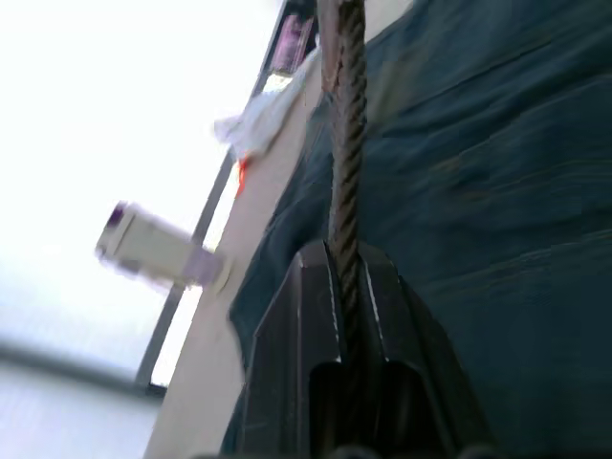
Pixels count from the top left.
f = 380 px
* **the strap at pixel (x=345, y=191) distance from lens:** 8 centimetres.
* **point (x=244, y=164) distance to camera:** 75 centimetres.
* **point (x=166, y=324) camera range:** 76 centimetres.
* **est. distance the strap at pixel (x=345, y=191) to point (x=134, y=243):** 46 centimetres.
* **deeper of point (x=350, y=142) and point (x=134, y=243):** Point (x=134, y=243).
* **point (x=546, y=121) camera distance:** 18 centimetres.
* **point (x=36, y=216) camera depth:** 74 centimetres.
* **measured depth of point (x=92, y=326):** 72 centimetres.
